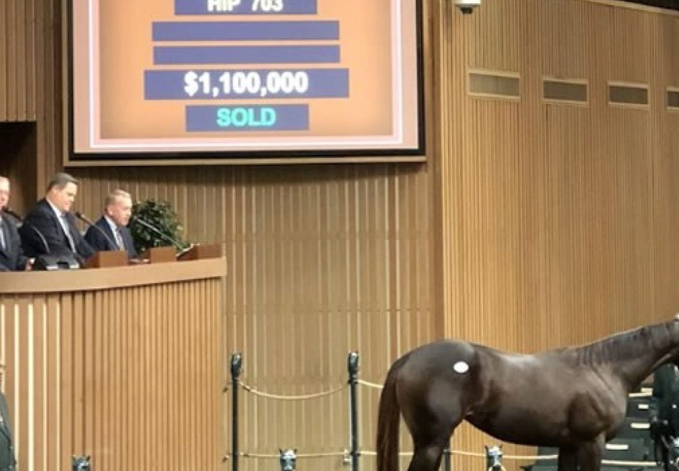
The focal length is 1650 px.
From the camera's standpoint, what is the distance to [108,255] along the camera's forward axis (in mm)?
9759

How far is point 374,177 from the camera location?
13.5 meters

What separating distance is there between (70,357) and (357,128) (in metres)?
4.30

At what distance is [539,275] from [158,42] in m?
4.53

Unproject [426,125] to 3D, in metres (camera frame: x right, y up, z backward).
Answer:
(0.70, 0.89, -13.34)

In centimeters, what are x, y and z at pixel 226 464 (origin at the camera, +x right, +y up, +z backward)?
(-92, -188, -1349)

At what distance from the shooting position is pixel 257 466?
536 inches

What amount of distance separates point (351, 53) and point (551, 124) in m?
3.31

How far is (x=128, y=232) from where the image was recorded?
11.0 metres

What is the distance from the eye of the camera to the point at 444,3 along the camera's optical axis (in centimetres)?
1370

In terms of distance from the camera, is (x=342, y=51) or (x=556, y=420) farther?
(x=342, y=51)

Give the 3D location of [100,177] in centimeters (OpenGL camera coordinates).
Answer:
(-191, 46, -1326)

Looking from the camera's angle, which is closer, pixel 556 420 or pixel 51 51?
pixel 556 420

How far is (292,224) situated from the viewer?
13.6 meters

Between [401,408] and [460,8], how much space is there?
16.1ft

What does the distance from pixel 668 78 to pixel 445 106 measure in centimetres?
524

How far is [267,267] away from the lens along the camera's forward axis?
1367 centimetres

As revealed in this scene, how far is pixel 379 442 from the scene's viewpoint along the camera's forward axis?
10054 mm

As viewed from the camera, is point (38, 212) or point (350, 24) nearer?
point (38, 212)

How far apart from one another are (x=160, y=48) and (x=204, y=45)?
344 mm

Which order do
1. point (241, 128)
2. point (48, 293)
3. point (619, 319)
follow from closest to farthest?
point (48, 293)
point (241, 128)
point (619, 319)

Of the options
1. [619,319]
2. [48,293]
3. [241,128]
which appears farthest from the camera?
[619,319]

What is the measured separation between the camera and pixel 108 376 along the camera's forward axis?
9740mm
